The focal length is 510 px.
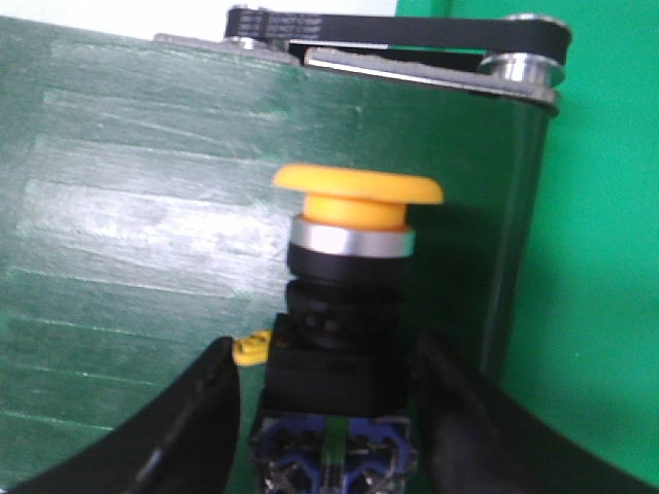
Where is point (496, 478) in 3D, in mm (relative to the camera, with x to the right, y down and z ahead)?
(24, 35, 73)

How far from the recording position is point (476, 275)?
15.9 cm

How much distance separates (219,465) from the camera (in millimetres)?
101

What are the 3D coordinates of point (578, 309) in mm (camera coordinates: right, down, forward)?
(110, 32, 223)

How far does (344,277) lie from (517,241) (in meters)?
0.079

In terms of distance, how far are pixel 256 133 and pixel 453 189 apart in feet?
0.213

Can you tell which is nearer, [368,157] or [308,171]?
[308,171]

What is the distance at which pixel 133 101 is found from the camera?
0.164m

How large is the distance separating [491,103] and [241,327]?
10.6 centimetres

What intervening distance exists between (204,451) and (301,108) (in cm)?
10.7

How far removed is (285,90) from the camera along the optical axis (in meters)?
0.162

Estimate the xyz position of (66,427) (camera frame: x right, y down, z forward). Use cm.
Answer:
(-8.1, 6.0, 16.0)

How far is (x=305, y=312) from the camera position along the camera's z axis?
0.108m

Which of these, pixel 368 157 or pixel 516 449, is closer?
pixel 516 449

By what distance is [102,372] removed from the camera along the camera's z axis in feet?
0.526

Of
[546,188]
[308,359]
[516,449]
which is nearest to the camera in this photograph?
[516,449]

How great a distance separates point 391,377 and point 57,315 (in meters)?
0.112

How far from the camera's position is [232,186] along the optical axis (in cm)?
16.1

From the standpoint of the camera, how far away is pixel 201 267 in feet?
0.526

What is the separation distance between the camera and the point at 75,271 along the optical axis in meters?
0.162

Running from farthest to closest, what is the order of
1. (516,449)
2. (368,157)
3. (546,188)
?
(546,188), (368,157), (516,449)

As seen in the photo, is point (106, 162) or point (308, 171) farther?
point (106, 162)
